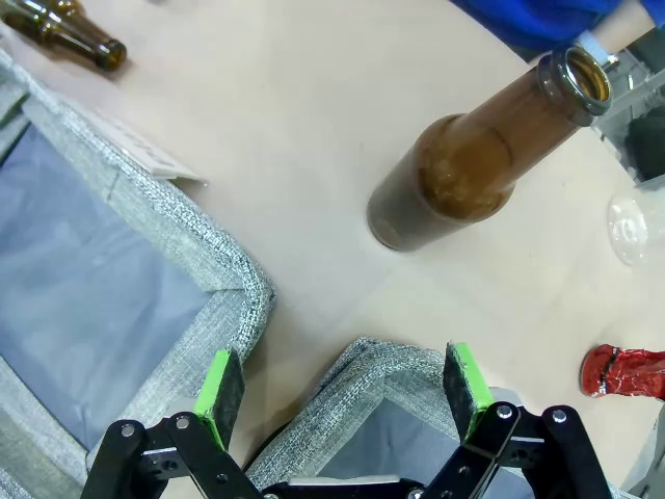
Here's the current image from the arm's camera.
straight-line distance the spot at pixel (194,20) to the creased red can at (623,372) (inches)	19.0
the creased red can at (623,372) compared to the spot at pixel (431,128), nearer	spot at pixel (431,128)
the spot at pixel (553,42) depth (inches)	12.6
